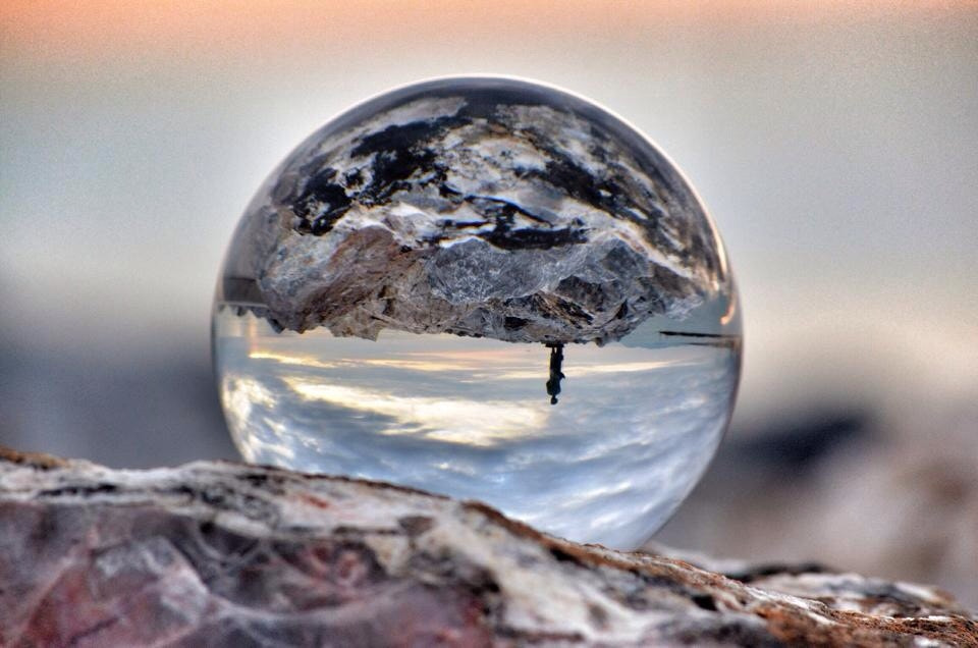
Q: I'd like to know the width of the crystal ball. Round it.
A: ~8 centimetres
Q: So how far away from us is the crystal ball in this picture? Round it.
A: ~19 centimetres
